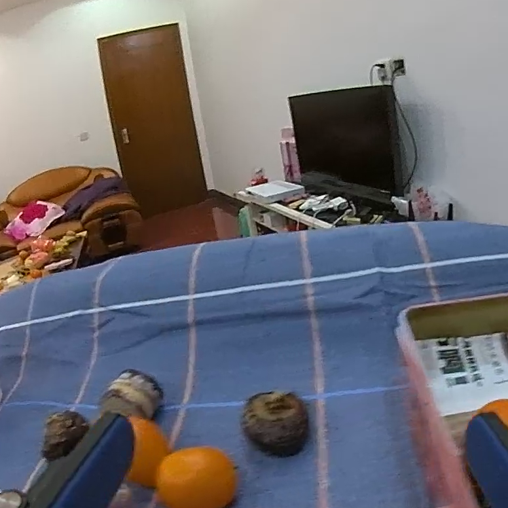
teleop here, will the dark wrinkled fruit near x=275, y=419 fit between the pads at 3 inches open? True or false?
true
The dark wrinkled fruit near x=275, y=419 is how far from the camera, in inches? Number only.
8.1
